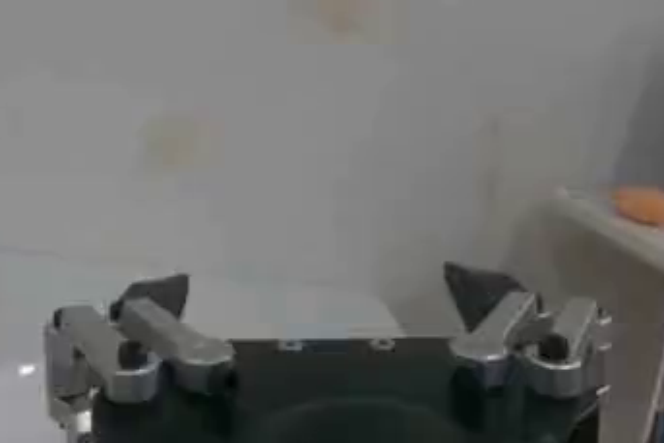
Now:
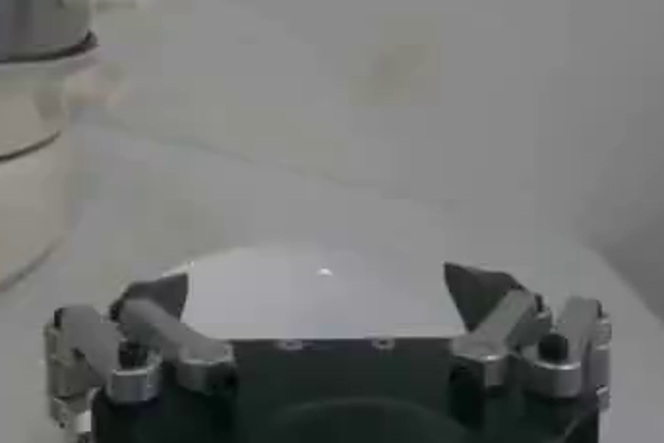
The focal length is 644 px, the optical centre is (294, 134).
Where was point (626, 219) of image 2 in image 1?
[406, 272]
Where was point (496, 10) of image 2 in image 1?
[258, 82]
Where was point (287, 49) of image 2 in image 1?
[49, 134]
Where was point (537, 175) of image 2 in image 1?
[318, 238]
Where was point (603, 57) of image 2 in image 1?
[364, 120]
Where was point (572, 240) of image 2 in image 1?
[358, 299]
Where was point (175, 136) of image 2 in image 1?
out of view
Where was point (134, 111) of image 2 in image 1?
out of view
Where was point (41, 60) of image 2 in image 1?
out of view
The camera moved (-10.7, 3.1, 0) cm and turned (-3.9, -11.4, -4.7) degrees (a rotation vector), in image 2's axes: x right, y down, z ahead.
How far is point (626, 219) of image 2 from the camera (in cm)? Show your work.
Match in image 1: (406, 272)
Lens distortion: small
Without the rotation = (406, 272) rotated by (3.9, 11.4, 4.7) degrees = (531, 247)
Disparity in x = 531 − 626 = -95 px
Pixels from centre = 531 − 294 = 237 px
Depth = (focal length × move right − pixels from centre × move ahead) ÷ disparity = (644 × (-10.7) − 237 × 0) ÷ (-95) = (-6890.8 − 0) ÷ (-95) = -6890.8 ÷ (-95) = 72.5 cm
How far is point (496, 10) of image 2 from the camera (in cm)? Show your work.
Match in image 1: (258, 82)
Lens distortion: small
Without the rotation = (258, 82) rotated by (3.9, 11.4, 4.7) degrees = (393, 39)
Disparity in x = 393 − 496 = -103 px
Pixels from centre = 393 − 294 = 99 px
Depth = (focal length × move right − pixels from centre × move ahead) ÷ disparity = (644 × (-10.7) − 99 × 0) ÷ (-103) = (-6890.8 − 0) ÷ (-103) = -6890.8 ÷ (-103) = 66.9 cm
